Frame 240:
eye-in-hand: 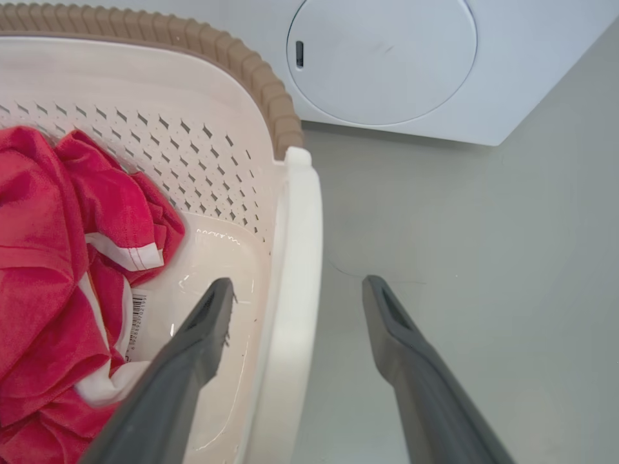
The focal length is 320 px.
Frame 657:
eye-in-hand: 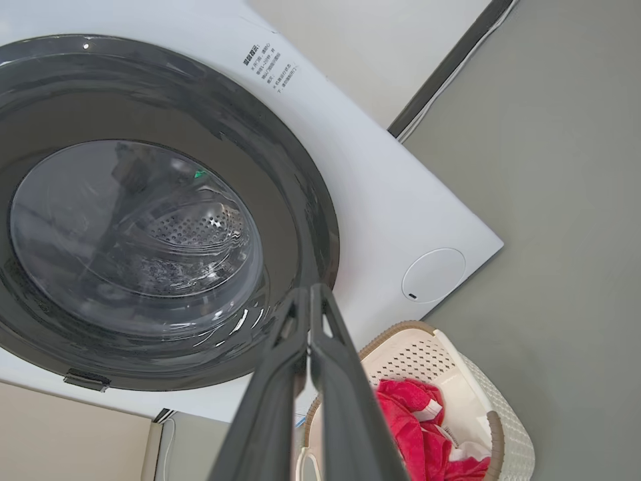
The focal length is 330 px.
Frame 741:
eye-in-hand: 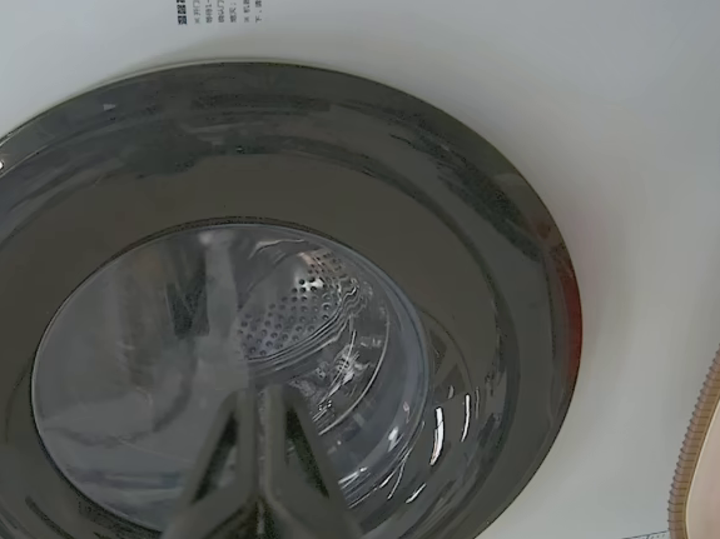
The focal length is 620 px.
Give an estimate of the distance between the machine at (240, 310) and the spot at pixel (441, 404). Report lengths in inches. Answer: 6.7 inches
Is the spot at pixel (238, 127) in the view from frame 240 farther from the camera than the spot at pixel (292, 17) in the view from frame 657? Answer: No
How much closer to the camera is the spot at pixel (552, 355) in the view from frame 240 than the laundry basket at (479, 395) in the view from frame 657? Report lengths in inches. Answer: 5.0 inches
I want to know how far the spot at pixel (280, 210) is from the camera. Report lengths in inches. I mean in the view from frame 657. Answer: 14.7 inches
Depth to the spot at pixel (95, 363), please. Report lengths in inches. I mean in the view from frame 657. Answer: 18.5 inches
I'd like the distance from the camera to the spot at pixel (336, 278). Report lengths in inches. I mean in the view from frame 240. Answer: 9.2 inches
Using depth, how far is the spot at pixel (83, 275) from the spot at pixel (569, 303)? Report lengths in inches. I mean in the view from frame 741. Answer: 12.4 inches
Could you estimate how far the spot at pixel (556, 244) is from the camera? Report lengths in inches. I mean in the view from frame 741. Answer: 16.1 inches
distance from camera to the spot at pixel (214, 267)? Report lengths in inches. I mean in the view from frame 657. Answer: 18.9 inches
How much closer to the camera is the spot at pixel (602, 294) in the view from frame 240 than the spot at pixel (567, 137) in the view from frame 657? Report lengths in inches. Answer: 12.7 inches
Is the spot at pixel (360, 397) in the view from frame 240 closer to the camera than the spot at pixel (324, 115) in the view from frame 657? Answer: Yes
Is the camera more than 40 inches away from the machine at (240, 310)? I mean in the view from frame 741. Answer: No
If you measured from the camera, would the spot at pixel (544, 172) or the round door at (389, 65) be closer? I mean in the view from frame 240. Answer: The round door at (389, 65)
